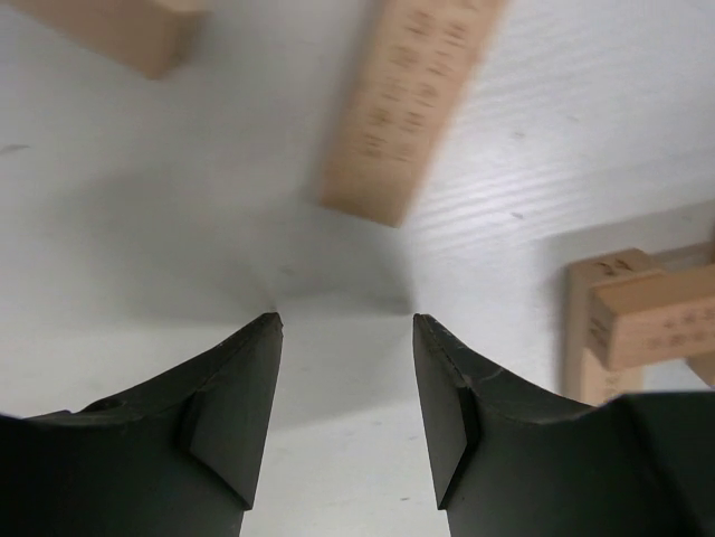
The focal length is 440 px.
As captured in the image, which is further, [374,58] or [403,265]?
[403,265]

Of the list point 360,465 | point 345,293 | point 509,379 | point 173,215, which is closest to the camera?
point 509,379

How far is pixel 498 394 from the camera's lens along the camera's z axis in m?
0.08

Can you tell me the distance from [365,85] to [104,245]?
3.61 inches

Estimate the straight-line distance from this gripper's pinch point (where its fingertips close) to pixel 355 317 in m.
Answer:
0.007

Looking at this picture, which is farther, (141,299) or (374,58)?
(141,299)

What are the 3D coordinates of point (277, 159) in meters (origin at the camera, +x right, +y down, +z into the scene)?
(-0.023, -0.032, 0.122)

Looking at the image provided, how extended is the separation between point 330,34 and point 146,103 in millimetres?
50

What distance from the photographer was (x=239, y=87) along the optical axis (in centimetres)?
11.1

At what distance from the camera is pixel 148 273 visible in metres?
0.14

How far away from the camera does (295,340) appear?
0.521 feet

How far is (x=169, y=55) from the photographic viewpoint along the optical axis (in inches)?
3.45

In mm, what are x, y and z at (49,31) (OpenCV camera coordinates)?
(-73, -57, 101)

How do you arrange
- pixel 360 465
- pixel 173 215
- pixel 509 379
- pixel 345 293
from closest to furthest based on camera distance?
pixel 509 379, pixel 173 215, pixel 345 293, pixel 360 465

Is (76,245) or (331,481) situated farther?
(331,481)

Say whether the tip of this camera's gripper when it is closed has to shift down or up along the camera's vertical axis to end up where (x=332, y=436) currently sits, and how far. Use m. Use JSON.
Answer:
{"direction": "down", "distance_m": 0.054}

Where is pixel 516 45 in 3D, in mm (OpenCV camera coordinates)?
(40, -59, 112)

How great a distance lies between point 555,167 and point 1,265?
0.17m

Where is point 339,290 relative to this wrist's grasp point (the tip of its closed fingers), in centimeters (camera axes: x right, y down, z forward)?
(-0.1, -1.1, -0.1)

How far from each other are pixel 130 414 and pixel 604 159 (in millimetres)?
139

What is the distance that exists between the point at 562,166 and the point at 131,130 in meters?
0.12

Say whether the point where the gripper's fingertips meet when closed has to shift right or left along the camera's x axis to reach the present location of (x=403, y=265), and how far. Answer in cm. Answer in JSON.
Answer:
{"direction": "right", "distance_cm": 2.0}

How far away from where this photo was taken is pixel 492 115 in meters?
0.12

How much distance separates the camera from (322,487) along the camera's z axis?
21.0 cm

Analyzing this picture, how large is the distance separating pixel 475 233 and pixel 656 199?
60mm

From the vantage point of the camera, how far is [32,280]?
0.14m

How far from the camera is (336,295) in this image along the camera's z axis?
0.491ft
